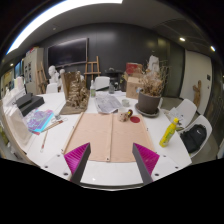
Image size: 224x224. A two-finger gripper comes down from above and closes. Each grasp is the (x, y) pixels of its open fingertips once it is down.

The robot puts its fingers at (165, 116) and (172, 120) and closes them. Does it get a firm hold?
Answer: No

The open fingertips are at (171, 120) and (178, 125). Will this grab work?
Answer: Yes

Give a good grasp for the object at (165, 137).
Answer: [[170, 119], [178, 126]]

